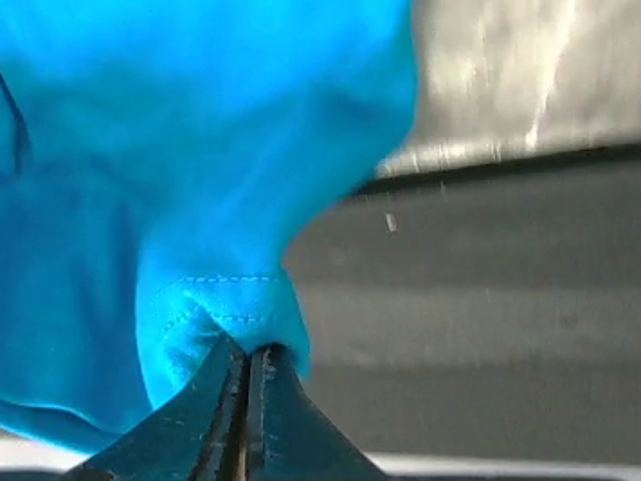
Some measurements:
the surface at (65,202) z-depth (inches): 8.1
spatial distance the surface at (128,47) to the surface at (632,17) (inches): 4.7
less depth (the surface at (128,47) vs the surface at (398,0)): surface at (398,0)
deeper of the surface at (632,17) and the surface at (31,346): surface at (31,346)
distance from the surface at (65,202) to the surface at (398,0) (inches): 4.4
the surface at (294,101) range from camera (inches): 6.9
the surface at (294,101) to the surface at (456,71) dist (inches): 1.5
